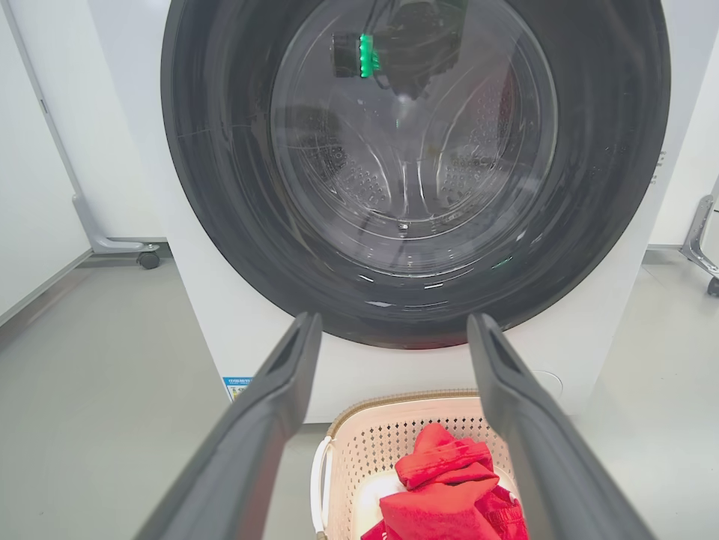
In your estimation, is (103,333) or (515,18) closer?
(515,18)

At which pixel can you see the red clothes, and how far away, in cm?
(457, 487), 38.3 cm

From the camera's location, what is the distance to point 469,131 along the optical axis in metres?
0.385

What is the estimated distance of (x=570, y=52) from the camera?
304 millimetres

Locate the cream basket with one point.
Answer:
[357,451]

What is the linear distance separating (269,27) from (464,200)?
10.44 inches

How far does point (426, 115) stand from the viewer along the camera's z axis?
385 mm

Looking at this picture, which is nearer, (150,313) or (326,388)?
(326,388)

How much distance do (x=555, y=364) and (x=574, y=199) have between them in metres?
0.279

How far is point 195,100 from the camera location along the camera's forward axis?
0.360 metres

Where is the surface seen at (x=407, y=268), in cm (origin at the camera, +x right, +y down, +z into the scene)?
(6.0, -0.1, 45.9)

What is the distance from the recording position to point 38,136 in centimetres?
91.6

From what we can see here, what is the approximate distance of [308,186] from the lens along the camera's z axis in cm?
44.1

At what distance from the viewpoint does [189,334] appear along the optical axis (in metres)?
0.823

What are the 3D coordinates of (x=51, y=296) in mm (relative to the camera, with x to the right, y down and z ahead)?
(-757, 65, 969)

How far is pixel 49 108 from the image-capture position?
36.28 inches

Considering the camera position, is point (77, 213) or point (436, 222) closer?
point (436, 222)

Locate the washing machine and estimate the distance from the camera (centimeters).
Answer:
(222, 322), 54.1 centimeters

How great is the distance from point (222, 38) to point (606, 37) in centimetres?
33.9

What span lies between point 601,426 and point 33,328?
1162mm
